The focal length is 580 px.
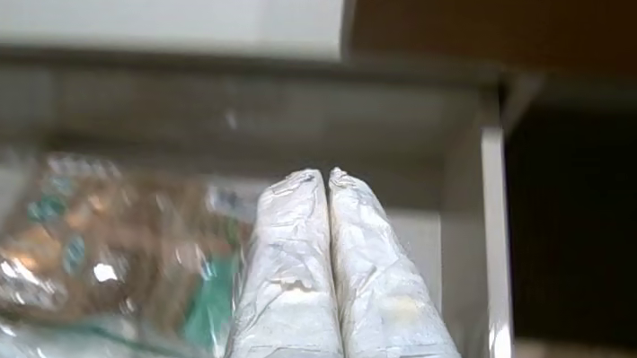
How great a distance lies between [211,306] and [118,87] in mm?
215

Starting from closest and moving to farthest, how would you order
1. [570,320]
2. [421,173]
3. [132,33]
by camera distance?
[132,33] < [421,173] < [570,320]

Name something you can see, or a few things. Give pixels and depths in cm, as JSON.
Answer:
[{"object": "snack packet", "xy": [92, 249], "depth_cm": 52.2}]

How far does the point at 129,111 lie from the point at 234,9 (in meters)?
0.175

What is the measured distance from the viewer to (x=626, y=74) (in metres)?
0.424

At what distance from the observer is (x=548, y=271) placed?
1006mm

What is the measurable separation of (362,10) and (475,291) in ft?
0.750

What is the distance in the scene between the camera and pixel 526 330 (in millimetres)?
966

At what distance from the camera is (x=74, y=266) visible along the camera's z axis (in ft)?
1.687

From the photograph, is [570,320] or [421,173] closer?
[421,173]

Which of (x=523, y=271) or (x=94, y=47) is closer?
(x=94, y=47)

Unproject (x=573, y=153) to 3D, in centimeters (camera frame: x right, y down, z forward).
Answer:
(46.8, -4.3, 110.4)

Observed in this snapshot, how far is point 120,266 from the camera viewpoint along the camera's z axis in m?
0.517

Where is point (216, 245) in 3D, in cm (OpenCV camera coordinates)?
(-9.8, 6.4, 53.8)

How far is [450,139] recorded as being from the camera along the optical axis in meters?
0.568

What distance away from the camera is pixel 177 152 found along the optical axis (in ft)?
2.087

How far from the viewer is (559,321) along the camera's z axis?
97.3 centimetres

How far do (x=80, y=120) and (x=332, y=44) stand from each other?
299mm
